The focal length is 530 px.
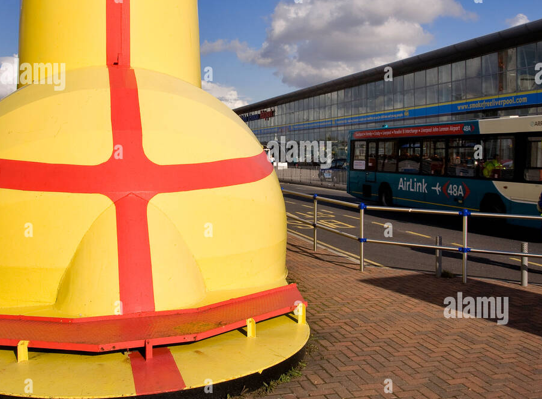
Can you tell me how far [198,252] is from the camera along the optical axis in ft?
17.7

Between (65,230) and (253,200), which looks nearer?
(65,230)

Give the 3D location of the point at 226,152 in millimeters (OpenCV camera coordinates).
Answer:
(-498, -533, 5996)

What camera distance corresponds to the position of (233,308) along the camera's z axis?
507cm

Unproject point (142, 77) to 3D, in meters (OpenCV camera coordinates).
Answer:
(-1.51, -1.44, 6.34)

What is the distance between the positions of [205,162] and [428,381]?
3062 millimetres

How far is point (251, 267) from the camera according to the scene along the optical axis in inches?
230

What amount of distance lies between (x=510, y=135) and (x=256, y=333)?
12358 millimetres

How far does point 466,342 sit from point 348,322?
1.39m

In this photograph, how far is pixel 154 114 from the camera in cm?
573

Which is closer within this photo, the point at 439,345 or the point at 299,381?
the point at 299,381

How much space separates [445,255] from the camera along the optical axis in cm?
1201

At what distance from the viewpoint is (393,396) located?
14.6 feet

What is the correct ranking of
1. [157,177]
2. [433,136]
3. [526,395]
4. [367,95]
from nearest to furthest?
[526,395]
[157,177]
[433,136]
[367,95]

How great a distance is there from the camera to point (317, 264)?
10.2 m

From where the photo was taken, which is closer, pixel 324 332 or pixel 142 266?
pixel 142 266

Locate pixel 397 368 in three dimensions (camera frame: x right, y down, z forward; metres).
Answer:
(1.21, 1.60, 5.07)

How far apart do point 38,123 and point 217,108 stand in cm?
206

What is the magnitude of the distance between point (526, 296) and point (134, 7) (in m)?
6.78

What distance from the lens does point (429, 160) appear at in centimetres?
1860

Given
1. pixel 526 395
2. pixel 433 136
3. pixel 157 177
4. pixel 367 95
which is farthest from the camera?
pixel 367 95

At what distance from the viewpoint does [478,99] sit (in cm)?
3329

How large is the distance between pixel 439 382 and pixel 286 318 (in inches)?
63.9
